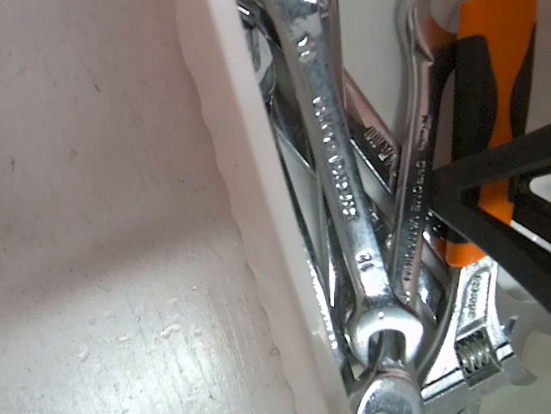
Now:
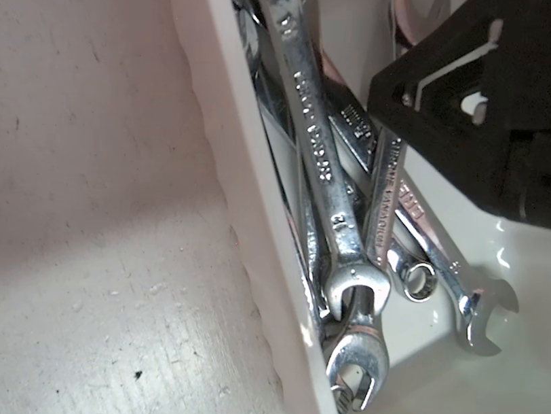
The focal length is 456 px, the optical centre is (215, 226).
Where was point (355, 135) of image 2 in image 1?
[379, 158]
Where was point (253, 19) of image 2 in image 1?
[266, 38]
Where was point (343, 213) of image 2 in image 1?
[368, 250]
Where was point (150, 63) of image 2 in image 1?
[156, 91]
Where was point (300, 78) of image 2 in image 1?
[320, 104]
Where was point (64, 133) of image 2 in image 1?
[63, 172]
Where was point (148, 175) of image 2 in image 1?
[156, 211]
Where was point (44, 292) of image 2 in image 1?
[47, 343]
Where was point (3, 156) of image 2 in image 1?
out of view
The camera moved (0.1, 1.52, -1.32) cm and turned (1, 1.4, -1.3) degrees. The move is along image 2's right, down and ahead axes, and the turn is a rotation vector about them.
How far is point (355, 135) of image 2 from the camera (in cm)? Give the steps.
Same point in image 1: (379, 158)
Lens distortion: small, but non-square pixels can throw off triangulation
Depth ≈ 19.2 cm
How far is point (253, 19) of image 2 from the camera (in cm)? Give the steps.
Same point in image 1: (266, 38)
Lens distortion: small, but non-square pixels can throw off triangulation
Depth ≈ 17.0 cm
